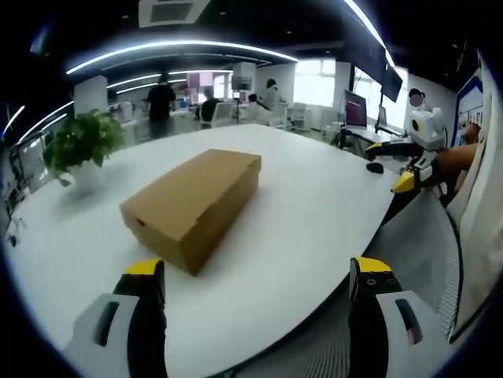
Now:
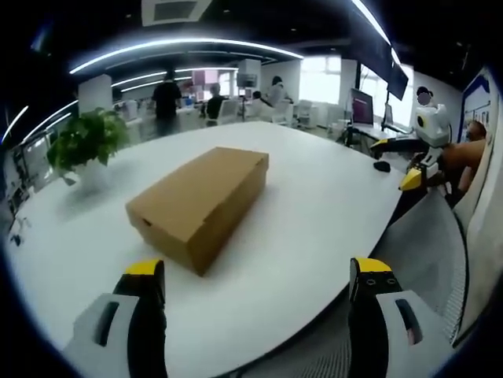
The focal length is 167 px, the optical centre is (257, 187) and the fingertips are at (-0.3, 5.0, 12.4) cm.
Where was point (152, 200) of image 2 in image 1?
[144, 202]
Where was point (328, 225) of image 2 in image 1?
[320, 226]
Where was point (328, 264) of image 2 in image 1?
[321, 264]
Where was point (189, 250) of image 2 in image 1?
[182, 249]
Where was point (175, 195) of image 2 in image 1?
[168, 196]
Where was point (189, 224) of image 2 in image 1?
[182, 223]
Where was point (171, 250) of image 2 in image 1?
[165, 250]
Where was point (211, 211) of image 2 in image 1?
[203, 211]
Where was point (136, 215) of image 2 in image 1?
[130, 215]
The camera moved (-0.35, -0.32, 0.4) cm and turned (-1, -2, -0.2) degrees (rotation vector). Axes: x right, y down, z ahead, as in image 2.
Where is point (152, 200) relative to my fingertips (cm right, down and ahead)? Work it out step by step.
Match in image 1: (144, 202)
Lens distortion: too large to triangulate
Depth ≈ 23.0 cm
Right of the camera ≈ -17.0 cm
Down from the camera ≈ 2.0 cm
From the fingertips = (right, down, depth) − fingertips = (-17.0, 2.0, 23.0) − (-0.3, 5.0, 12.4) = (-16.7, -3.0, 10.6) cm
Is that point where the fingertips would close? no
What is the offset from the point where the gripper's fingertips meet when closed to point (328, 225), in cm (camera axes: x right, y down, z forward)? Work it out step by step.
Match in image 1: (320, 226)
Lens distortion: small
With the camera's turn undone = (320, 226) rotated by (1, 2, 0.2) degrees = (326, 224)
Parallax in x = 326 − 328 = -2 px, too small to triangulate
Depth ≈ 32.1 cm
Right of the camera ≈ 14.7 cm
Down from the camera ≈ 7.9 cm
From the fingertips = (right, down, depth) − fingertips = (14.7, 7.9, 32.1) − (-0.3, 5.0, 12.4) = (15.0, 2.9, 19.7) cm
Is that point where the fingertips would close? no
